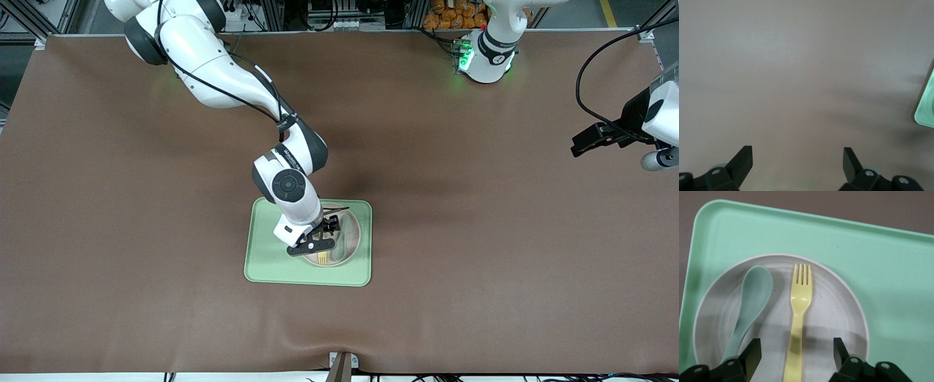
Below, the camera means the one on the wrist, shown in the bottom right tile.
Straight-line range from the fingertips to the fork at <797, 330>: 2 centimeters.
